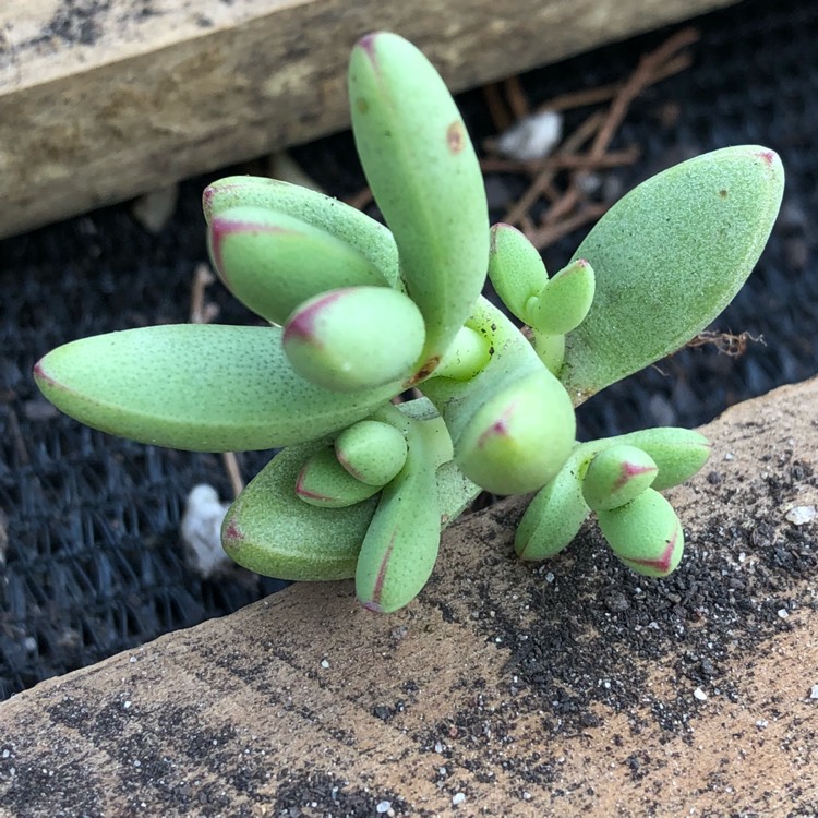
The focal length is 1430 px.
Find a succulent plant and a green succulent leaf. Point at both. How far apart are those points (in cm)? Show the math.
Succulent plant: at (426, 344), depth: about 11.4 cm
Green succulent leaf: at (197, 389), depth: about 11.4 cm
Gap across the image: about 1.9 cm
Depth gap = 11.4 - 11.4 = 0.0 cm
Total distance = sqrt(gap across the image^2 + depth gap^2) = sqrt(1.9^2 + 0.0^2) = 1.9 cm
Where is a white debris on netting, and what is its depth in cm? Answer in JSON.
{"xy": [204, 531], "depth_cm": 15.9}
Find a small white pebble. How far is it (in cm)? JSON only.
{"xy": [531, 136], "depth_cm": 19.5}
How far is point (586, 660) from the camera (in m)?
0.125
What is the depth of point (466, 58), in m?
0.177
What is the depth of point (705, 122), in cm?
19.7
